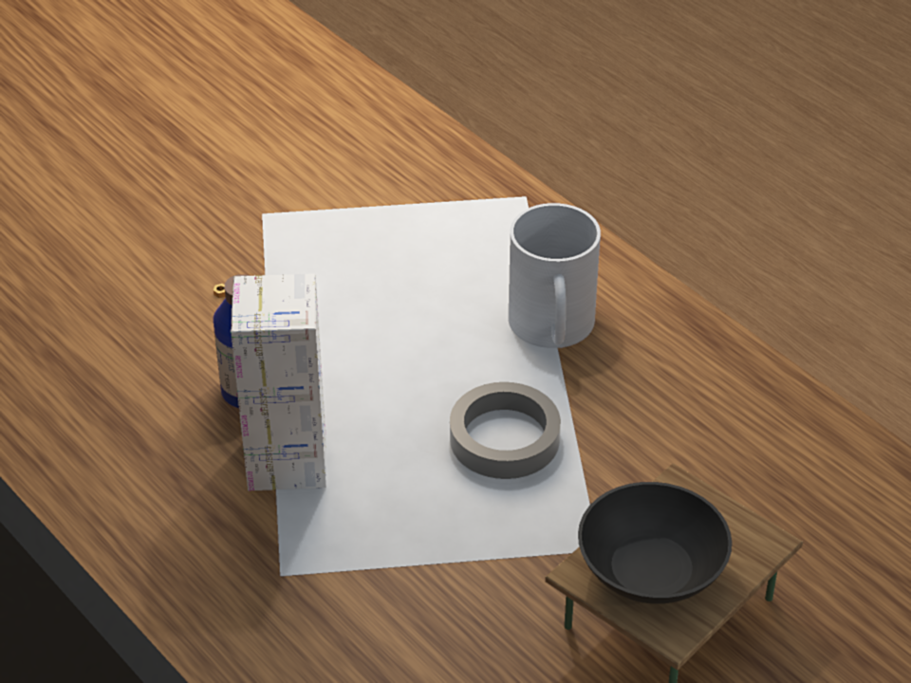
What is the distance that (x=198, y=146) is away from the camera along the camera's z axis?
214.7cm

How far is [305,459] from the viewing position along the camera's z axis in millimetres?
1748

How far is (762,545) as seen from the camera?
1633 mm

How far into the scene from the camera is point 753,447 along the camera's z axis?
181.3 centimetres

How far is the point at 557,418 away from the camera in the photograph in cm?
180.6

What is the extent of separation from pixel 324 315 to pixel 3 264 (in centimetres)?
34.0

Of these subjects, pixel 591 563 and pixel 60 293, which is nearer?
pixel 591 563

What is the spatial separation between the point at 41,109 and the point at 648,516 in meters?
0.930

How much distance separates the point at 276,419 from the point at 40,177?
1.792ft

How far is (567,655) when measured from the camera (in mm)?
1638

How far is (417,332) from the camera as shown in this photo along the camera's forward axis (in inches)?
75.87

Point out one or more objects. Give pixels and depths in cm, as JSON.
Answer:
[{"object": "bowl", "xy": [654, 542], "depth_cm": 163.1}, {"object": "box", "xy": [279, 380], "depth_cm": 168.1}]

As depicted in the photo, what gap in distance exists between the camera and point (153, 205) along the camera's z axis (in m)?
2.073

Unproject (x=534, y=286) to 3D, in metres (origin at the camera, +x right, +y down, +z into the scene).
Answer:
(0.075, -0.052, 1.863)

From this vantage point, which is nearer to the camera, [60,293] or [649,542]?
[649,542]

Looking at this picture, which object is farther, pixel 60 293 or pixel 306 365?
pixel 60 293

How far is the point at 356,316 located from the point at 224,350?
0.183 m

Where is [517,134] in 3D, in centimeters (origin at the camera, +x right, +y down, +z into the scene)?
(10.3, -34.2, 324.9)
